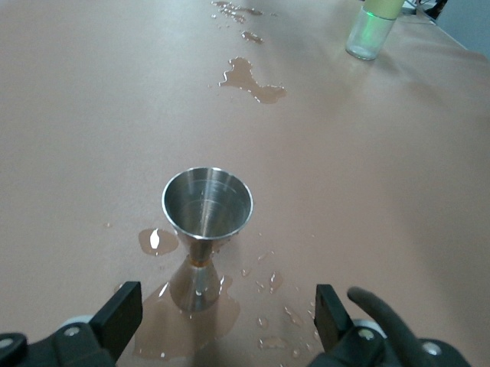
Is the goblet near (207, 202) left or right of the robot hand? Left, that's it.
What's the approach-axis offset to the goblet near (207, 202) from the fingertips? 0.8 in along the approach axis.
